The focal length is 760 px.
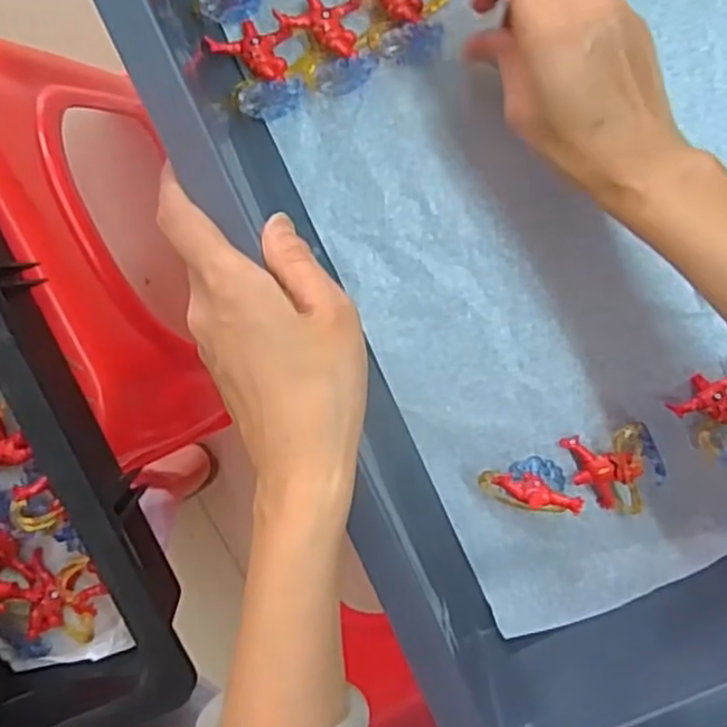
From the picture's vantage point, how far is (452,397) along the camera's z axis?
0.450 meters

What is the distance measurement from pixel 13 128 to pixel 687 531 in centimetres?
48.5

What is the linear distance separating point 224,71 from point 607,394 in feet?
0.948

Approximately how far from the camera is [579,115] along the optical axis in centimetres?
32.1

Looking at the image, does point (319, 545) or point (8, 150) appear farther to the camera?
point (8, 150)

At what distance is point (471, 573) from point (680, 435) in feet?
0.497

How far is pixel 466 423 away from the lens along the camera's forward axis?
0.452 meters

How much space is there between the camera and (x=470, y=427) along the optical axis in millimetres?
452

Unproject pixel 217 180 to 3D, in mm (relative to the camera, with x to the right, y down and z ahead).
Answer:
(-60, -77, 317)

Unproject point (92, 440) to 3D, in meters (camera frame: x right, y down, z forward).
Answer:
(-0.150, 0.042, 0.424)

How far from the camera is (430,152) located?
42.6cm

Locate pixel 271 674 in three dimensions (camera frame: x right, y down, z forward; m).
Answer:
(-0.033, 0.113, 0.277)

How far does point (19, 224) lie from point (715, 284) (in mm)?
367

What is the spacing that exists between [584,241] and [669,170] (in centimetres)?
11.9

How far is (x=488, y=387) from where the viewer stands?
44.8 cm

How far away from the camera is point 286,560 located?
0.285 metres

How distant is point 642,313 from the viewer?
44.6 cm

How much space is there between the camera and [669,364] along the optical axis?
44.8 centimetres

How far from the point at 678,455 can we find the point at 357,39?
0.305m
